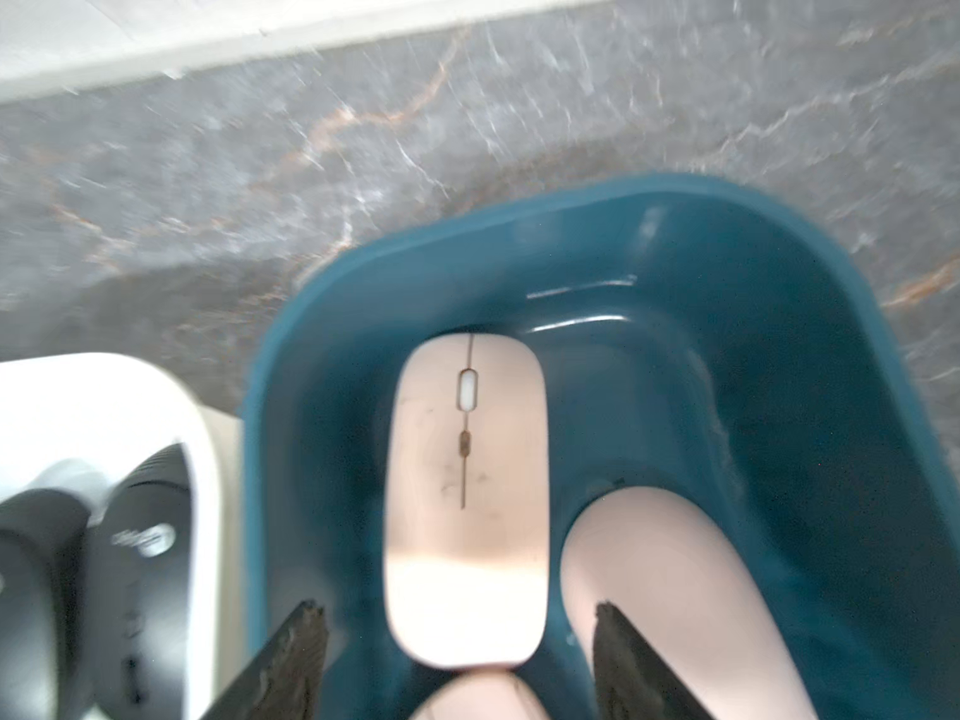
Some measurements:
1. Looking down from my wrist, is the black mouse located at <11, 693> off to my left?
Yes.
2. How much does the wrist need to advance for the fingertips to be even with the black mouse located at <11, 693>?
Roughly 1 inch.
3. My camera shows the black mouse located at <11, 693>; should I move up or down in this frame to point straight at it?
Down.
